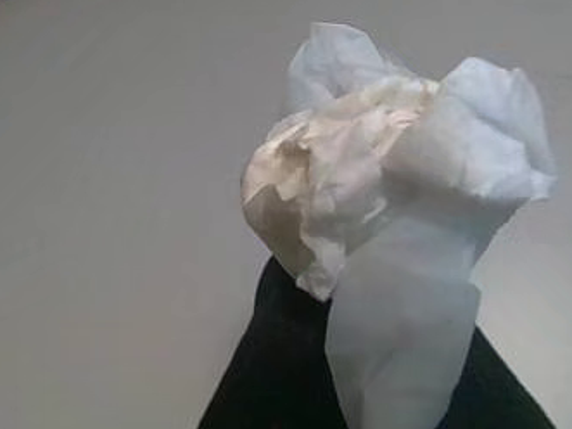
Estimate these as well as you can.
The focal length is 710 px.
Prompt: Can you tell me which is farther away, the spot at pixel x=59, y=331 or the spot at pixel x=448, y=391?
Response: spot at pixel x=59, y=331

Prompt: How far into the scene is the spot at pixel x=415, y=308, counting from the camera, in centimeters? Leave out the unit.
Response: 6.3

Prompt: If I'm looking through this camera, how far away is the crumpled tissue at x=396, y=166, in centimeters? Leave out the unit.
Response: 6.5

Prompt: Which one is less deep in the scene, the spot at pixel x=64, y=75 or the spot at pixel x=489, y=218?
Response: spot at pixel x=489, y=218

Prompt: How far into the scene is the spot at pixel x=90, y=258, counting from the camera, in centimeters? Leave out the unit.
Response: 28.4

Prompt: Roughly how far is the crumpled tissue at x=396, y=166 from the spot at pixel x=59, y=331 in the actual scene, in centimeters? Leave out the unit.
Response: 21.6

